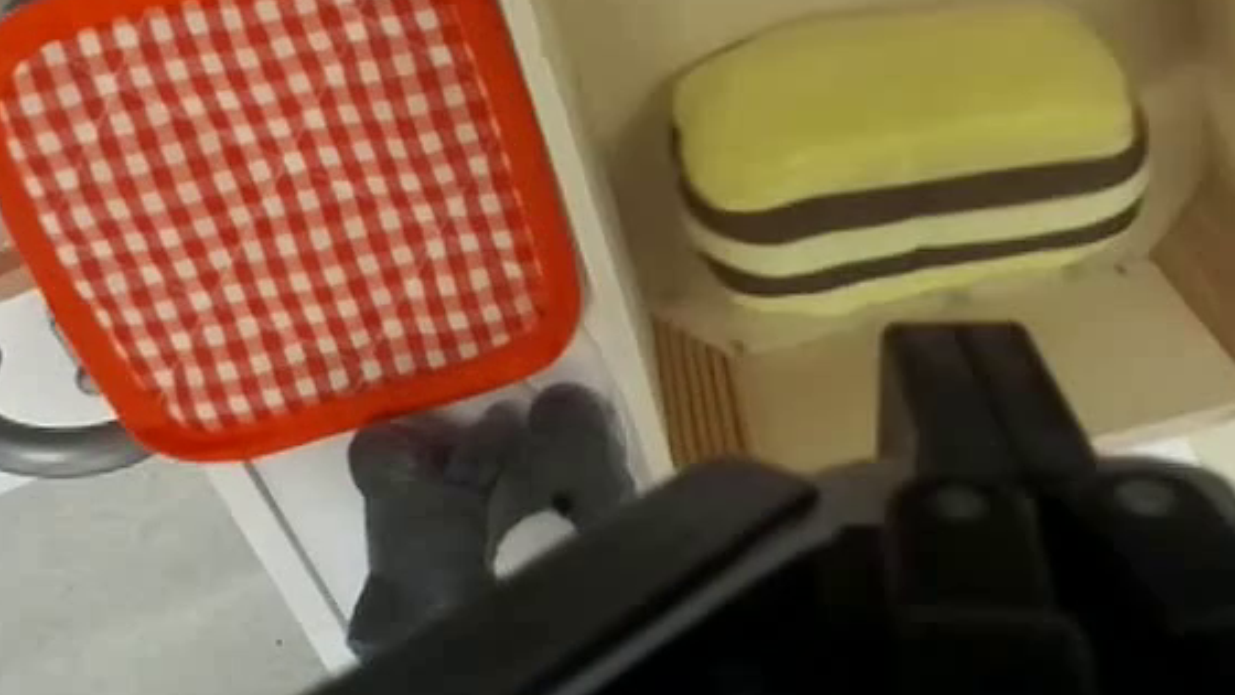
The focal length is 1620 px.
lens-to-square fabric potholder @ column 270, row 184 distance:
326 mm
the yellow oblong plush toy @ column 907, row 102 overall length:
84 mm
